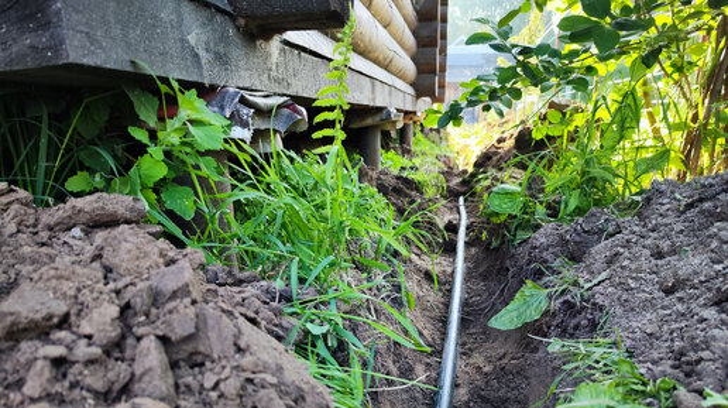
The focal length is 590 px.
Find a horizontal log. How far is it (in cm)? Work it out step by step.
Location: (374, 117)
Edges: (347, 122), (404, 115)
Apparent span = sqrt((404 - 347)**2 + (122 - 115)**2) = 57 px
Physical span ~ 41.1 cm
Distance = focal length * physical span / apparent span = 590 * 41.1 / 57 = 425.4 cm
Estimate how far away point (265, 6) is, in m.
1.849
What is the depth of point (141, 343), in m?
1.117
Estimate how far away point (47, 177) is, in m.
1.606
